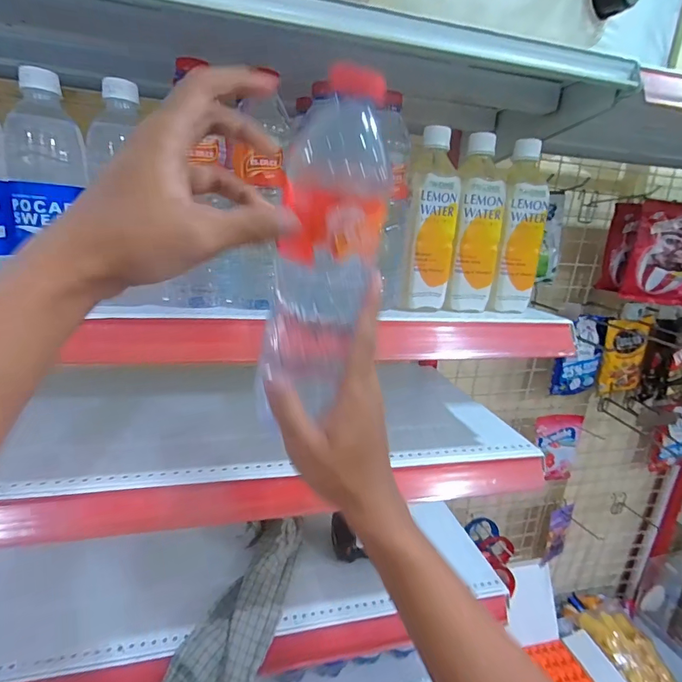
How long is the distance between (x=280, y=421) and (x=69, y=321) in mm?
128

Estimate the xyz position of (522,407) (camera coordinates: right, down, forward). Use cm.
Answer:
(46.3, 16.9, 106.1)

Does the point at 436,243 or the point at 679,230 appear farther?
the point at 679,230

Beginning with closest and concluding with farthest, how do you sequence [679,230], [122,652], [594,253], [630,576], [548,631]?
[122,652] < [679,230] < [594,253] < [548,631] < [630,576]

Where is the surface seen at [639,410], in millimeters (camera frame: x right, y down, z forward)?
(780, 181, 1087)

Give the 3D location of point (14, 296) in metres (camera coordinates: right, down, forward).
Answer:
(-0.138, -0.019, 0.176)

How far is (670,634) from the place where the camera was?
120.5cm

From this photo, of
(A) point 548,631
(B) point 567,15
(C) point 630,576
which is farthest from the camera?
(C) point 630,576

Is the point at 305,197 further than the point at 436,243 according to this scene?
No

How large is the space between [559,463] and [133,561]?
98.8 cm

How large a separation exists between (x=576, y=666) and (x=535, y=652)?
101 mm

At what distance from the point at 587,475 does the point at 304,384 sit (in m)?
1.168

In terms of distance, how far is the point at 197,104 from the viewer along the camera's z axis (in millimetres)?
220

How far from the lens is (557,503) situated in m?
1.166

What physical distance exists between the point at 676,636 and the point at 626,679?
0.286 metres

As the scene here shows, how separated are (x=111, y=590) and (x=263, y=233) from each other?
61.1cm

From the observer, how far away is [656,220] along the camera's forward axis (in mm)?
830

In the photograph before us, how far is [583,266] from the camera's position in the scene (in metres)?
0.944

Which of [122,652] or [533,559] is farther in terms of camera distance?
[533,559]

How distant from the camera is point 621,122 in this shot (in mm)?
760

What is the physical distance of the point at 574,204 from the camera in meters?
0.883

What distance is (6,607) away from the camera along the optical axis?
53.2 centimetres

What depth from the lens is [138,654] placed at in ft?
1.648
